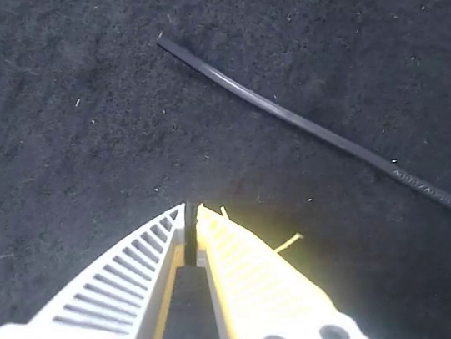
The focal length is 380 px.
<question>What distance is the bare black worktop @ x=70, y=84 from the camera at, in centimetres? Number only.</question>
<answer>14</answer>
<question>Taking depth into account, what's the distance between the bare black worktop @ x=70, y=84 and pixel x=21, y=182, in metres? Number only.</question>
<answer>0.04</answer>
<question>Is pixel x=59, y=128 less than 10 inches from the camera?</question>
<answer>yep</answer>
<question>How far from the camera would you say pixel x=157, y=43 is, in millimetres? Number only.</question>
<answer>142</answer>
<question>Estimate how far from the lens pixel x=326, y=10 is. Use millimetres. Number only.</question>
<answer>136</answer>
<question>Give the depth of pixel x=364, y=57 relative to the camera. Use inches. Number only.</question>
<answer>5</answer>
